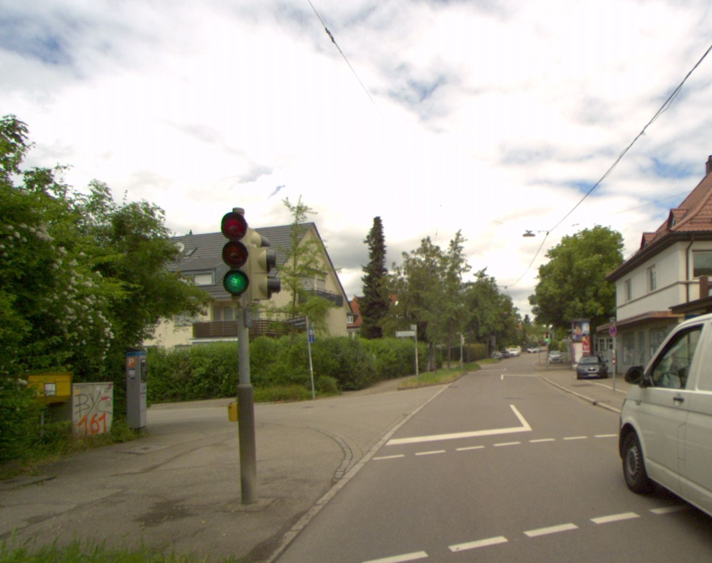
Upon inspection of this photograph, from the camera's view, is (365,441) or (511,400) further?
(511,400)

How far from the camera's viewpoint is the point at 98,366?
9.18 m

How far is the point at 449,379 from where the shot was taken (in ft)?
88.1

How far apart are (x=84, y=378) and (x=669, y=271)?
2204 cm

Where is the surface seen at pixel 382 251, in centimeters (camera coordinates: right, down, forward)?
(345, -301, 5309)

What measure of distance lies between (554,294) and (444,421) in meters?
28.4

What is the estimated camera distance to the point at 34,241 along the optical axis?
25.2ft

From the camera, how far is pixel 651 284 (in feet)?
76.0

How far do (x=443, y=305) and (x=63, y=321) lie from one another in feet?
75.7

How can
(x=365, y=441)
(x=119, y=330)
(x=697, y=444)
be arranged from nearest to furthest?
(x=697, y=444) → (x=365, y=441) → (x=119, y=330)

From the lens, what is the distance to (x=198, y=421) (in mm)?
17119

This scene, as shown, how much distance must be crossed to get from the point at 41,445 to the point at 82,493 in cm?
246

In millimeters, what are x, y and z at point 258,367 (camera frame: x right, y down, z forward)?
(-4111, 3986, 23253)

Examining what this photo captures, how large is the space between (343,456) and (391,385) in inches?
761

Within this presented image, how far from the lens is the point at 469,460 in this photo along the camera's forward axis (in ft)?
25.6

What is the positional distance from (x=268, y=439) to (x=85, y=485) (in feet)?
12.9

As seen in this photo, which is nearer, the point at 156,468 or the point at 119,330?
the point at 156,468

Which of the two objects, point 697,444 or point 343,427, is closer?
point 697,444

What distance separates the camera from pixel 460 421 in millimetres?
11791

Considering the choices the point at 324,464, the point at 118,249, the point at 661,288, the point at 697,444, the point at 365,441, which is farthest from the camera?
the point at 661,288

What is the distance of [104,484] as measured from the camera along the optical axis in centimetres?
746

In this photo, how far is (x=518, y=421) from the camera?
1226 cm

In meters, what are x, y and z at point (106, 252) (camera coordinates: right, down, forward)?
(-4.96, -0.46, 11.84)
